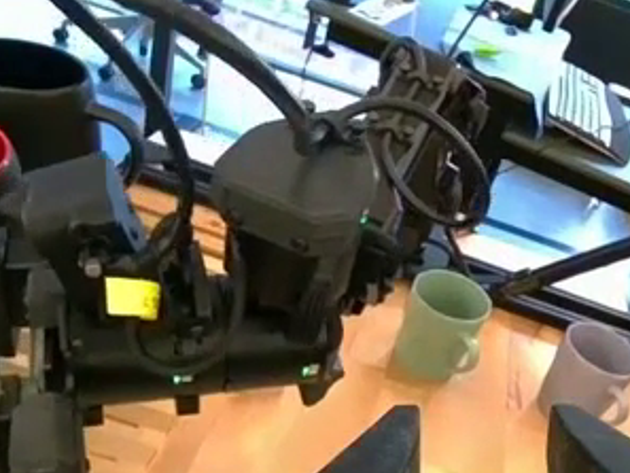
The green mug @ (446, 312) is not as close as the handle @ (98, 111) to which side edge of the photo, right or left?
Left.
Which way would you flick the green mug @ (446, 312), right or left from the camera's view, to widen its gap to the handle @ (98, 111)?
Right.
